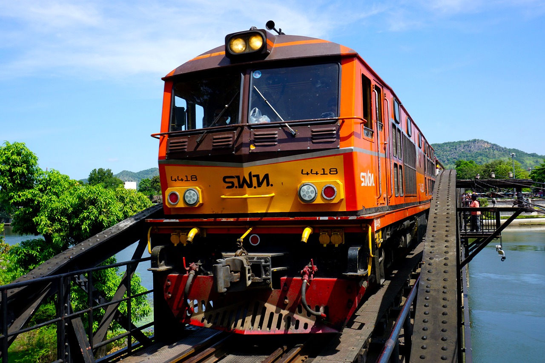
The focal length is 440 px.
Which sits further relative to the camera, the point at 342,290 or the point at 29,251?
the point at 29,251

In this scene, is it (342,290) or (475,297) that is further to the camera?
(475,297)

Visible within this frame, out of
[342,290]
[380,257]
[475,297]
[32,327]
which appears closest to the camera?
[32,327]

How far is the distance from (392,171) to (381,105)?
1.16m

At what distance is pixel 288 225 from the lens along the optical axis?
18.4 ft

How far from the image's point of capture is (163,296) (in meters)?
6.53

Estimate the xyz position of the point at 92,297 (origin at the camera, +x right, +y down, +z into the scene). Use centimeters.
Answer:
(-236, 152, 585)

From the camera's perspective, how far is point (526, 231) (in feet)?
146

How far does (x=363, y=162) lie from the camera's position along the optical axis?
18.7 ft

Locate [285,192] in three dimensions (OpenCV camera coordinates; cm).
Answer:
(16, 14, 564)

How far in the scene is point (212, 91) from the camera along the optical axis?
625cm

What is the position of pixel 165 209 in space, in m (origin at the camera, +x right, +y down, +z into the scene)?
(-1.54, 0.40, 6.40)

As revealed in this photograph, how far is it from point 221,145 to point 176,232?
1427mm

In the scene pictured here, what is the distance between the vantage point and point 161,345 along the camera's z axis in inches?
246

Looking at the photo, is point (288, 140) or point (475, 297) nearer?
point (288, 140)

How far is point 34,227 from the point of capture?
41.9ft

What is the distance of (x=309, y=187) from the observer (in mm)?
5445

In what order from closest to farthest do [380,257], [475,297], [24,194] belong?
[380,257], [24,194], [475,297]

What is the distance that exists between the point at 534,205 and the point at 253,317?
22.7ft

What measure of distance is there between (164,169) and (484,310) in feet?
48.4

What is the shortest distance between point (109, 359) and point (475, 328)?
42.8ft

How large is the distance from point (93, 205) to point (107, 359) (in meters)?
7.25

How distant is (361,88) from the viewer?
5.84 meters
